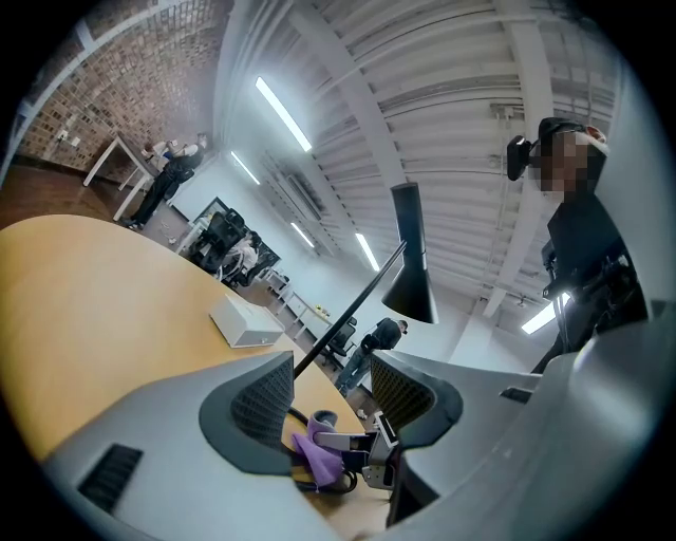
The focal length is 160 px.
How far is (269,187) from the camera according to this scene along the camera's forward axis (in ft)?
13.818

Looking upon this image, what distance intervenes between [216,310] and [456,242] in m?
2.905

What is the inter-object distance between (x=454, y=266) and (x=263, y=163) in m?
4.999

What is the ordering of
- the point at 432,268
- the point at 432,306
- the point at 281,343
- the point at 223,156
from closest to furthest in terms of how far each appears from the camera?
the point at 432,306 → the point at 281,343 → the point at 432,268 → the point at 223,156

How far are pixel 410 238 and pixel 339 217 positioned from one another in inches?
134.39

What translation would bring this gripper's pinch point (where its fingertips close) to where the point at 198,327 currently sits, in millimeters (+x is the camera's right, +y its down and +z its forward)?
(-360, 98, 208)

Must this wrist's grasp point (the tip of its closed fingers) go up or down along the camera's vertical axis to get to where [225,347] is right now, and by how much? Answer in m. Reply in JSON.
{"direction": "down", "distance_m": 0.156}

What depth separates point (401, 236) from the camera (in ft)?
0.843

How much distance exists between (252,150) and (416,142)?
4.069m

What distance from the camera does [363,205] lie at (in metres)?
2.989

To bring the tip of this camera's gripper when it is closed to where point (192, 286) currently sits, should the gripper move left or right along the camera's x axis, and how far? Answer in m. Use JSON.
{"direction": "left", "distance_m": 0.509}

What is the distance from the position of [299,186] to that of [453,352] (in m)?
4.756

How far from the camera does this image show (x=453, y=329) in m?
2.639

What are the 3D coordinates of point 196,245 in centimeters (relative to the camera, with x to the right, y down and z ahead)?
(-167.4, -27.1, 155.6)

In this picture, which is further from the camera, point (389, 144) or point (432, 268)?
point (432, 268)

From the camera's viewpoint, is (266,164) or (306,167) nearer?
(306,167)

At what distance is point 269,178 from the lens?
394.0 cm

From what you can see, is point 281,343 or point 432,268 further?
point 432,268

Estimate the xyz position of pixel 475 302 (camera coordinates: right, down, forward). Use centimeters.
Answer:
(287.7, 71.4, 261.6)

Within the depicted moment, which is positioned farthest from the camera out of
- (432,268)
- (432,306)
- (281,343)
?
(432,268)

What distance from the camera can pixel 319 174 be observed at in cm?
286.8

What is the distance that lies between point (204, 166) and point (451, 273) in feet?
22.202

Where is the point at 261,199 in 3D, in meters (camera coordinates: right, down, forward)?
(-2.257, -2.098, 4.367)

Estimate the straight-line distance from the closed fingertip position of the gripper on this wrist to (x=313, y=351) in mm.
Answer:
105

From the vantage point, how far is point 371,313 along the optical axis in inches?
146.29

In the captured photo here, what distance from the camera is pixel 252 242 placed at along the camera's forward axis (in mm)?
2566

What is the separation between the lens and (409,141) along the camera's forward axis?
57.36 inches
